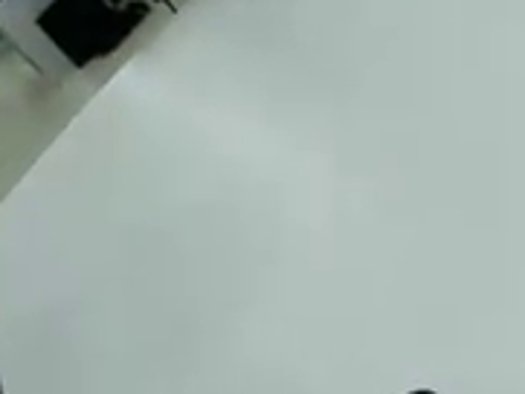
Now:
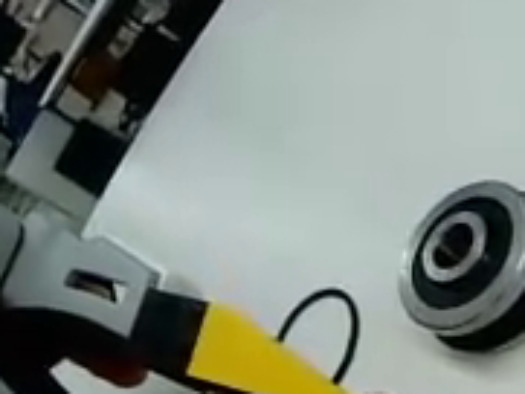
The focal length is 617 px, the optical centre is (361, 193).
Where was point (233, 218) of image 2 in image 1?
[291, 216]
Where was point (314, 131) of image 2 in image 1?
[436, 143]
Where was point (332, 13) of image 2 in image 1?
out of view
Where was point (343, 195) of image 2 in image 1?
[486, 265]
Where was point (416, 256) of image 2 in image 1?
out of view
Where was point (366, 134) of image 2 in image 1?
out of view
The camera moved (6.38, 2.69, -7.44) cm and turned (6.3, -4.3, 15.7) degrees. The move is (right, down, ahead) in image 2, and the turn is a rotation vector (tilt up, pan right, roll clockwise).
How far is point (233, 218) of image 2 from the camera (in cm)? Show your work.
Same point in image 1: (291, 216)
Lens distortion: small
With the camera's turn undone = (291, 216) rotated by (-6.3, 4.3, -15.7) degrees = (355, 295)
Shift in x = 355 - 233 = 122 px
Pixels from centre = 355 - 361 = -6 px
Depth = (focal length × move right - pixels from centre × move ahead) / shift = (617 × 6.38 - (-6) × (-7.44)) / 122 = (3936.46 - 44.64) / 122 = 3891.82 / 122 = 31.9 cm
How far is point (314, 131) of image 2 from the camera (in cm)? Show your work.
Same point in image 1: (436, 143)
Lens distortion: small
With the camera's turn undone = (436, 143) rotated by (-6.3, 4.3, -15.7) degrees = (475, 185)
Shift in x = 475 - 314 = 161 px
Pixels from centre = 475 - 361 = 114 px
Depth = (focal length × move right - pixels from centre × move ahead) / shift = (617 × 6.38 - 114 × (-7.44)) / 161 = (3936.46 - (-848.16)) / 161 = 4784.62 / 161 = 29.7 cm
